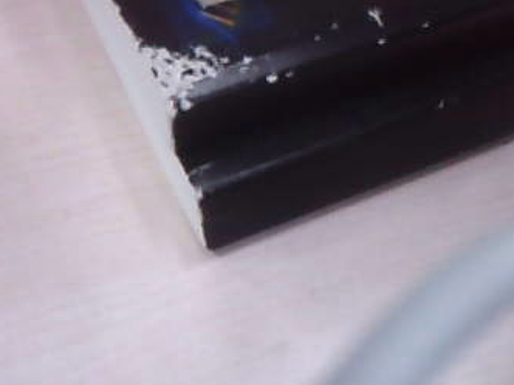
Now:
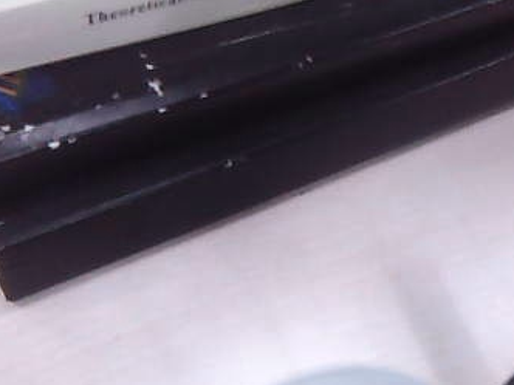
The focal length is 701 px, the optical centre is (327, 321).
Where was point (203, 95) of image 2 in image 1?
[425, 25]
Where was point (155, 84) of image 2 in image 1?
[375, 13]
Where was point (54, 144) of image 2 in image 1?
[272, 78]
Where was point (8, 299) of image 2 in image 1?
[208, 247]
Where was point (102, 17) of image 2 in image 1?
out of view
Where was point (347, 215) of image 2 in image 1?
out of view
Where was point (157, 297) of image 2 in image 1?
[352, 251]
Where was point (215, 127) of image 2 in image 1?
[431, 64]
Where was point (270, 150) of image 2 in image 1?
[485, 91]
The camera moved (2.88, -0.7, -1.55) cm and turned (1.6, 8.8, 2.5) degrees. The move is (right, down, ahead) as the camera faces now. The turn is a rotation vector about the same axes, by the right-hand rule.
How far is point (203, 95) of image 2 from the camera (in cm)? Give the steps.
Same point in image 1: (425, 25)
Lens distortion: small
With the camera's turn undone = (425, 25) rotated by (-1.6, -8.8, -2.5) degrees = (304, 49)
Shift in x = 304 - 203 = 101 px
Pixels from centre = 304 - 327 = -23 px
Depth = (focal length × move right - pixels from centre × move ahead) / shift = (701 × 2.88 - (-23) × (-1.55)) / 101 = (2018.88 - 35.65) / 101 = 1983.23 / 101 = 19.6 cm
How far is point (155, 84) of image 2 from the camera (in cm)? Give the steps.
Same point in image 1: (375, 13)
Lens distortion: small
With the camera's turn undone = (375, 13) rotated by (-1.6, -8.8, -2.5) degrees = (254, 36)
Shift in x = 254 - 155 = 99 px
Pixels from centre = 254 - 327 = -73 px
Depth = (focal length × move right - pixels from centre × move ahead) / shift = (701 × 2.88 - (-73) × (-1.55)) / 99 = (2018.88 - 113.15) / 99 = 1905.73 / 99 = 19.2 cm
